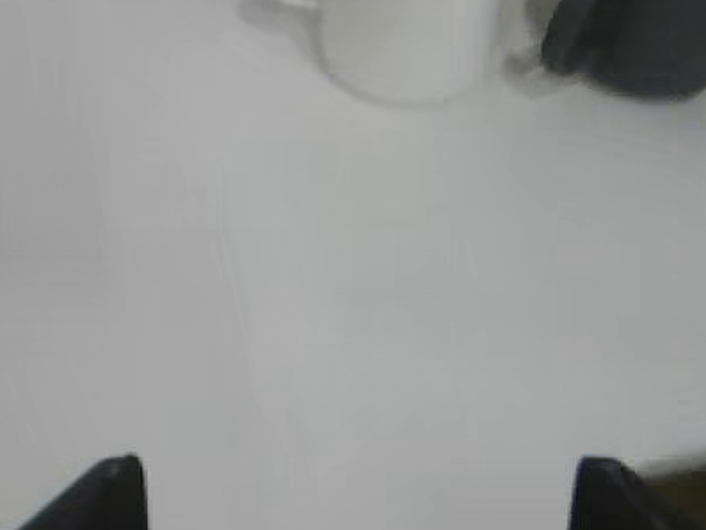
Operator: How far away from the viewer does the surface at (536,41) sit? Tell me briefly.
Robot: Depth: 48.1 cm.
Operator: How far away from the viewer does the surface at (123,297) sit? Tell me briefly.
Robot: Depth: 35.2 cm.
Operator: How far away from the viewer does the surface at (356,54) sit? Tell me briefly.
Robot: Depth: 42.8 cm.
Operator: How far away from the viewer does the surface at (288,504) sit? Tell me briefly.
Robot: Depth: 30.1 cm.
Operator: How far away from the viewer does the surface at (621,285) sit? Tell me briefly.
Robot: Depth: 37.5 cm.
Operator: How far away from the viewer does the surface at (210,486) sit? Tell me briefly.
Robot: Depth: 30.3 cm.
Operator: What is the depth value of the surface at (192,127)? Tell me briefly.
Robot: Maybe 41.8 cm.
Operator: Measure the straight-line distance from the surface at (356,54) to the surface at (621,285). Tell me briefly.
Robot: Close to 16.7 cm.
